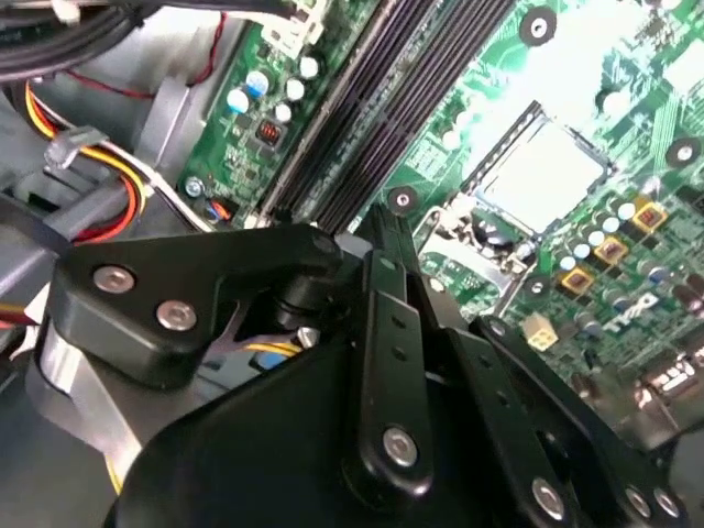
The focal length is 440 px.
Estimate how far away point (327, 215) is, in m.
0.18
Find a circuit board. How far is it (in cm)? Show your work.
Location: (272, 92)
Opposite edges: (229, 73), (309, 120)
Apparent size = √((309 - 229)² + (120 - 73)²) = 93 px
Physical size ≈ 3.3 cm
Distance = focal length · physical size / apparent size = 440 · 3.3 / 93 = 15.6 cm
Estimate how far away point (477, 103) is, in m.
0.16
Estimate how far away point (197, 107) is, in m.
0.17
